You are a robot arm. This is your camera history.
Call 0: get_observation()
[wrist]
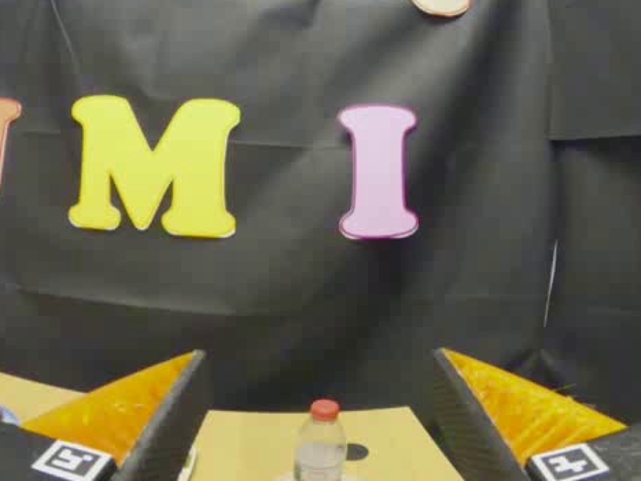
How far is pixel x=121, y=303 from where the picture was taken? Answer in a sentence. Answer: The distance from the camera to pixel x=121, y=303 is 79.6 cm.
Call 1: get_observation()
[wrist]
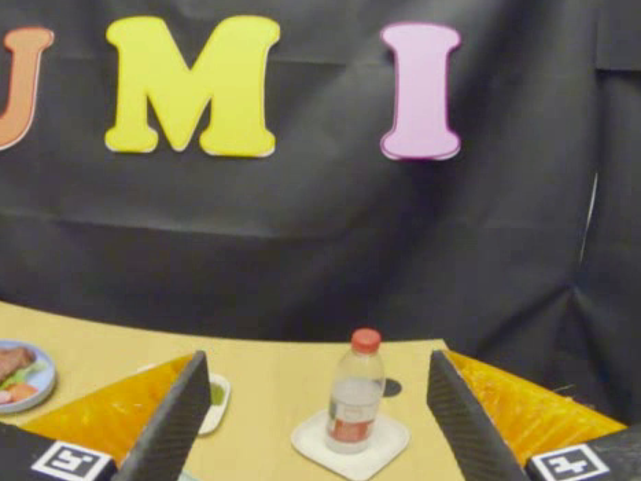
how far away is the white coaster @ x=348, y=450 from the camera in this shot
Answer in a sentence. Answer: The distance from the camera to the white coaster @ x=348, y=450 is 51.1 cm.
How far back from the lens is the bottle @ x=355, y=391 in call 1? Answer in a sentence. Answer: The distance from the camera to the bottle @ x=355, y=391 in call 1 is 46.9 cm.
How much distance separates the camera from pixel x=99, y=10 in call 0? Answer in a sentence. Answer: Looking through the camera, pixel x=99, y=10 in call 0 is about 69.5 cm away.
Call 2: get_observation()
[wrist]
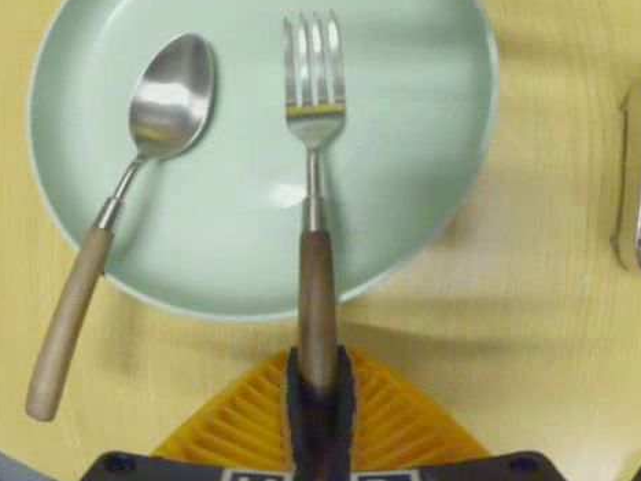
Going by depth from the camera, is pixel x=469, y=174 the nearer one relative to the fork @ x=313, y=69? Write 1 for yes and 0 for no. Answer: 1
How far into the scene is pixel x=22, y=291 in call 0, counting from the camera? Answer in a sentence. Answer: Pixel x=22, y=291 in call 0 has a depth from the camera of 75.0 cm.
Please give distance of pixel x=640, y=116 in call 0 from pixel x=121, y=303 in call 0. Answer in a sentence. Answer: The real-world distance between pixel x=640, y=116 in call 0 and pixel x=121, y=303 in call 0 is approximately 110.6 cm.
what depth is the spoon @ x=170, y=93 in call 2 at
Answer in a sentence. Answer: The camera sees the spoon @ x=170, y=93 in call 2 at a depth of 17.2 cm.
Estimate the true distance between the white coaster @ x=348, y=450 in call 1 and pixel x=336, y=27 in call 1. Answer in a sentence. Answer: The direct distance between the white coaster @ x=348, y=450 in call 1 and pixel x=336, y=27 in call 1 works out to 79.3 cm.
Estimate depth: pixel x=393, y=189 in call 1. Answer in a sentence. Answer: Pixel x=393, y=189 in call 1 has a depth from the camera of 84.9 cm.
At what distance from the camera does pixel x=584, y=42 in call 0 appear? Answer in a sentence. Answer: Pixel x=584, y=42 in call 0 sits 78.3 cm from the camera.
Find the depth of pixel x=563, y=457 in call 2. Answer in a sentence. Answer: The estimated depth of pixel x=563, y=457 in call 2 from the camera is 17.0 cm.
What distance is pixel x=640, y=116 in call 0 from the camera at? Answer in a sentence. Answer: The estimated depth of pixel x=640, y=116 in call 0 from the camera is 67.7 cm.
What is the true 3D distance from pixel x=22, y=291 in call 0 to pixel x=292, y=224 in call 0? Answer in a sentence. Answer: The 3D distance between pixel x=22, y=291 in call 0 and pixel x=292, y=224 in call 0 comes to 58.9 cm.
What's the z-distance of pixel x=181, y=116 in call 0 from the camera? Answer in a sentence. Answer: Pixel x=181, y=116 in call 0 appears at a camera distance of 77.0 cm.
